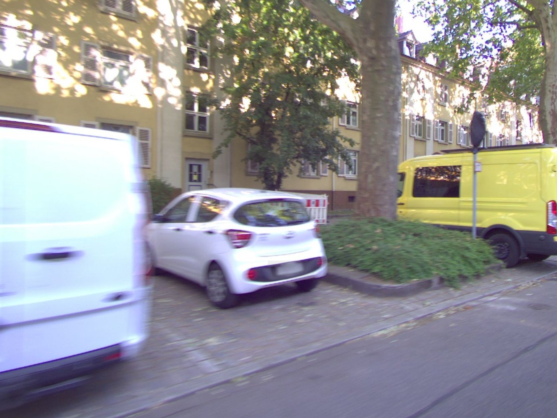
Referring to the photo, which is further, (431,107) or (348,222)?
(431,107)

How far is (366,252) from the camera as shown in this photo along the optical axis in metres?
6.87

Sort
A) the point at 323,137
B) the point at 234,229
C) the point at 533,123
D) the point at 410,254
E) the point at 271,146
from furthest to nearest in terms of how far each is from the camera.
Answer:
the point at 533,123 > the point at 271,146 > the point at 323,137 > the point at 410,254 > the point at 234,229

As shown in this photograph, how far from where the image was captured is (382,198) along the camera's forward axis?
8112 mm

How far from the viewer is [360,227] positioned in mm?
7849

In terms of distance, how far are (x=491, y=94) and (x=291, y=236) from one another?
2292 centimetres

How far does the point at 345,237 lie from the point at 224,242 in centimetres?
299

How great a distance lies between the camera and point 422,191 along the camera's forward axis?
33.7 feet

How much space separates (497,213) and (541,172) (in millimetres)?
1181

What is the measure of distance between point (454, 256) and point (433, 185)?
3.35 meters

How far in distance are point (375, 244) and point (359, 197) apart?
72.4 inches

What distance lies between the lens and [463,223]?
9.22 meters

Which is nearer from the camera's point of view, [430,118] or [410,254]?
[410,254]

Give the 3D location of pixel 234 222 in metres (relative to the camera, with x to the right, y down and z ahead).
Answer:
(-0.57, 0.16, 5.31)

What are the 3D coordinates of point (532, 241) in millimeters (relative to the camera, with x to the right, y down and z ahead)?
(5123, 644, 7978)

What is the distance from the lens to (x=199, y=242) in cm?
574

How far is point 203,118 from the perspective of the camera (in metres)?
20.4

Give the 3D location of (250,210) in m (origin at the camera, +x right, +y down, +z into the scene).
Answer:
(-0.37, 0.01, 5.39)

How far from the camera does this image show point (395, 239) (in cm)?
686

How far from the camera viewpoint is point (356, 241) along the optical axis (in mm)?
7263

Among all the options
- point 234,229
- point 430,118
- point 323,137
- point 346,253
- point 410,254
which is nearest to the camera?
point 234,229

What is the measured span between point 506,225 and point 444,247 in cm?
228
